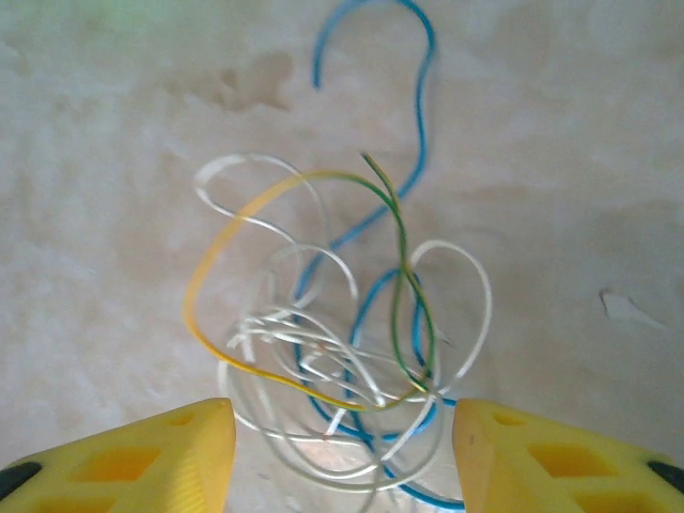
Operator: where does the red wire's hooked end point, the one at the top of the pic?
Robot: That wire is blue; its end points down.
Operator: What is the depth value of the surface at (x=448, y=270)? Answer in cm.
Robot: 13.5 centimetres, roughly.
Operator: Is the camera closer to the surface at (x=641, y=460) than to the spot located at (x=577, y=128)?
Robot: yes
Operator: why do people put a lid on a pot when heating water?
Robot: It keeps the heat in so the water boils faster.
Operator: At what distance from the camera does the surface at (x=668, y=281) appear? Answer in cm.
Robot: About 10.9 centimetres.
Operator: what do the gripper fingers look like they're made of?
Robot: Plastic, by the look of it
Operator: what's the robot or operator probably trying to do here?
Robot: It looks like the gripper is about to pick up or sort out a tangle of wires.
